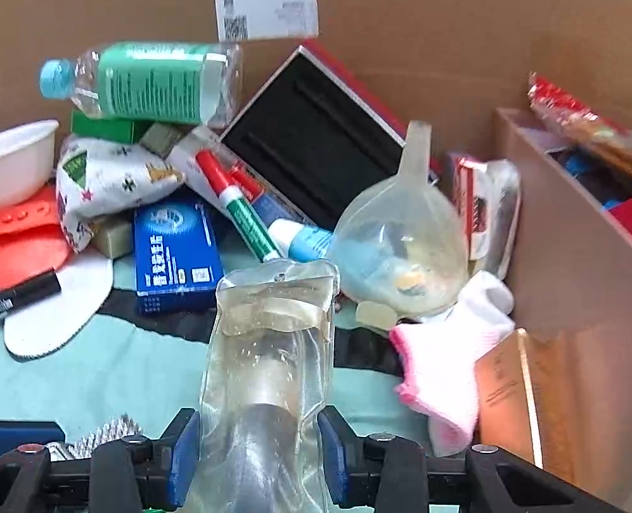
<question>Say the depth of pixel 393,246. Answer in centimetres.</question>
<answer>27.2 centimeters.</answer>
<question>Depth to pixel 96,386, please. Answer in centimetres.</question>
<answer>22.3 centimeters.</answer>
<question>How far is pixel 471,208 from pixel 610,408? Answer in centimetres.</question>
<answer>16.2 centimeters.</answer>
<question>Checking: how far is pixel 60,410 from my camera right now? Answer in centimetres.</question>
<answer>20.4 centimeters.</answer>
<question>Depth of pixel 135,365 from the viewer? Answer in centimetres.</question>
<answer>24.1 centimeters.</answer>
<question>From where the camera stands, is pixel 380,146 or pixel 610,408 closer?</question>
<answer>Pixel 610,408.</answer>
